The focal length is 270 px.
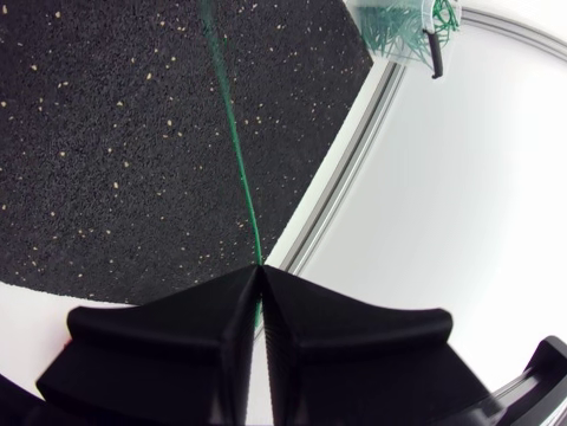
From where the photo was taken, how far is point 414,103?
0.567 m

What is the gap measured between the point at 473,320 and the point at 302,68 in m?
0.550

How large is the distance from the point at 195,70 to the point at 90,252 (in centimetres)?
24.6

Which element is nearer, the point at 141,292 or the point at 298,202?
the point at 141,292

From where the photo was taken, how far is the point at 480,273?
0.415 m

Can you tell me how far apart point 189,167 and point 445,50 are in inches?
21.38

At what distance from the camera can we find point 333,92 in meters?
0.446

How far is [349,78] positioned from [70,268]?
0.546 meters

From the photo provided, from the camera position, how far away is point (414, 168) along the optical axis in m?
0.540

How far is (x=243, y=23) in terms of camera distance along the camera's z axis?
10.44 inches

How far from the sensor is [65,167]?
19.9 cm

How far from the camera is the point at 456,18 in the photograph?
37.0cm

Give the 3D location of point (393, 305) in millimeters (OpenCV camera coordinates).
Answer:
(227, 190, 495)

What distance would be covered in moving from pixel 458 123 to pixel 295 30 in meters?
0.429

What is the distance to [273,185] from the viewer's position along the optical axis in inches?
17.31

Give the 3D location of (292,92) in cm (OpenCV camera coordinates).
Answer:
(1.5, -18.0, 37.6)

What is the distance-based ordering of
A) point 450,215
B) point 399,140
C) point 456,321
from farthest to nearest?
point 399,140 → point 450,215 → point 456,321

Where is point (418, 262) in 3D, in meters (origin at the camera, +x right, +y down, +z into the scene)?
(0.275, 0.101, 0.491)

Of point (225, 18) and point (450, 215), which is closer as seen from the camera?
point (225, 18)

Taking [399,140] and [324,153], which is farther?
[399,140]

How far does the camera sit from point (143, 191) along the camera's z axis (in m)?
0.279

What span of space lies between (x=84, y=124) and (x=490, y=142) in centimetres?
70.5

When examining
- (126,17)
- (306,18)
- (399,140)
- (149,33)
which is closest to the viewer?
(126,17)
